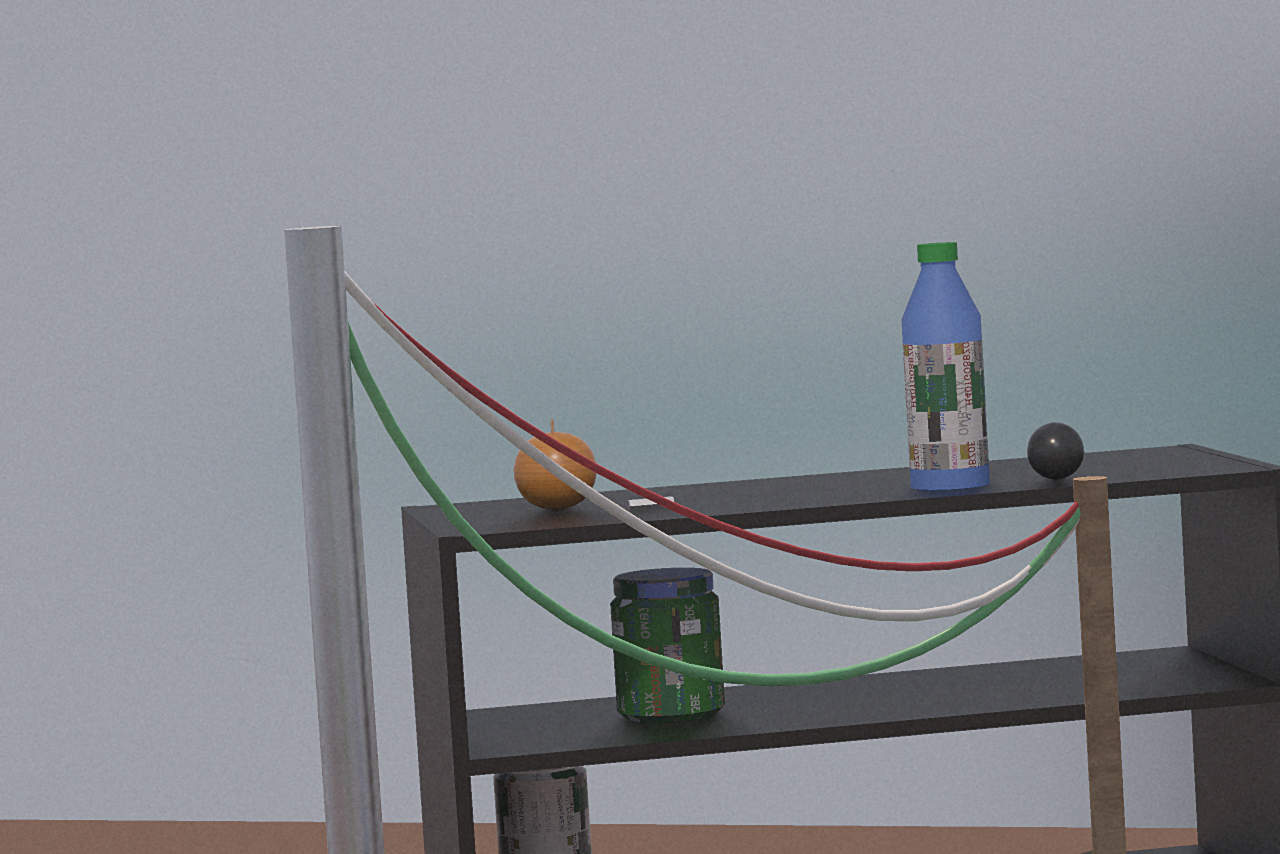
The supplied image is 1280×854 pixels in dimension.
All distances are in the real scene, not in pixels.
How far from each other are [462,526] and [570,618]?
0.052 meters

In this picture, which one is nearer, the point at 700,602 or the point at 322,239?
the point at 322,239

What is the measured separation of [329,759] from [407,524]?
1.687m

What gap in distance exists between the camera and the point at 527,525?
2877 millimetres

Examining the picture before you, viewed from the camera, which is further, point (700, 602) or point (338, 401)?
point (700, 602)

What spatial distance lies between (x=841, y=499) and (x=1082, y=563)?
57.85 inches

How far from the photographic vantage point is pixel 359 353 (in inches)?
52.70

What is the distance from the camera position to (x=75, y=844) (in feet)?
20.439

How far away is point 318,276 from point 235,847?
15.995ft

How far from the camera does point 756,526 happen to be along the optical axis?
2872 mm

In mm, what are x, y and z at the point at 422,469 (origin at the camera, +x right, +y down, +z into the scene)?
(-74, 14, 1349)

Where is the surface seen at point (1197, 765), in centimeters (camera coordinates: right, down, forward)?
(44.7, 27.2, 317.8)

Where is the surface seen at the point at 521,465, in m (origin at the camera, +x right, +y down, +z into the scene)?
(-0.088, 0.029, 2.958)

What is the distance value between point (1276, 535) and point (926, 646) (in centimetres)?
155.9

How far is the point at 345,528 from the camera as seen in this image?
1.332m

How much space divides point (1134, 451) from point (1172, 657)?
0.543 ft

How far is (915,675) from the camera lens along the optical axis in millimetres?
3112

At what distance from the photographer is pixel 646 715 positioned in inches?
116.45

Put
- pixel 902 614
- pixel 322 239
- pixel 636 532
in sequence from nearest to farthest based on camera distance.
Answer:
pixel 322 239 < pixel 902 614 < pixel 636 532

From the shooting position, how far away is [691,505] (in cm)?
294.4

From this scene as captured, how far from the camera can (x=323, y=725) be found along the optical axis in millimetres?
1340

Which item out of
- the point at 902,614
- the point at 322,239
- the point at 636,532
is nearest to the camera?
the point at 322,239

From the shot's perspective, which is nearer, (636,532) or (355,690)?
(355,690)
